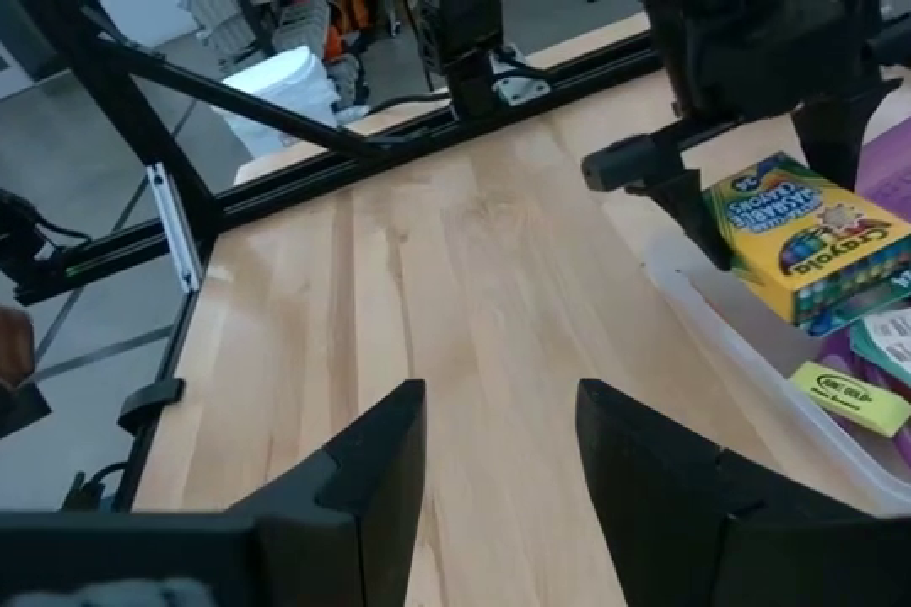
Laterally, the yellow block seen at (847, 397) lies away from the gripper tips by 18 cm to the right.
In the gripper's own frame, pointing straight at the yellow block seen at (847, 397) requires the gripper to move down.
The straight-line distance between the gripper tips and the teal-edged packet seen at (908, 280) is 30 cm.
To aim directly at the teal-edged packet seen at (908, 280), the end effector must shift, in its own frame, down.
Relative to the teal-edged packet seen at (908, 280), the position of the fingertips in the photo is lower.
